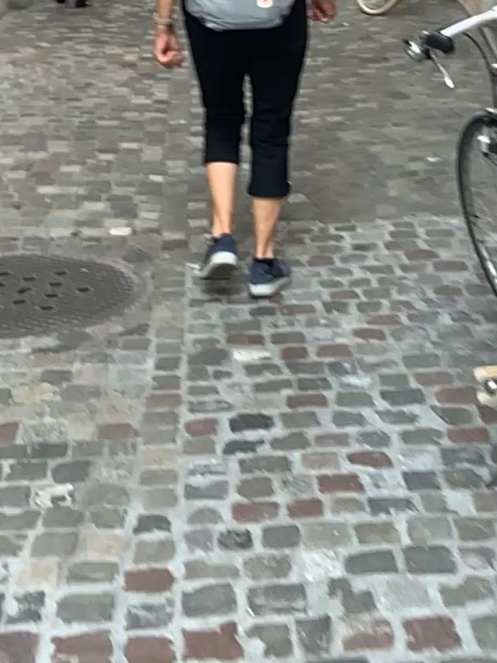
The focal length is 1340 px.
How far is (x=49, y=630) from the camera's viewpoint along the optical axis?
2367 mm

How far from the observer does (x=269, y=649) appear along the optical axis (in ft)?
7.61

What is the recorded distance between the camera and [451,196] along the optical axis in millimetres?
4575

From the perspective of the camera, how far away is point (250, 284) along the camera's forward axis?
390cm

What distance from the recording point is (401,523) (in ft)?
8.79

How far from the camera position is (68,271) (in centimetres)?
403

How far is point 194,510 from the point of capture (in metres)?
2.73

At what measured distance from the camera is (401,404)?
3.17 metres
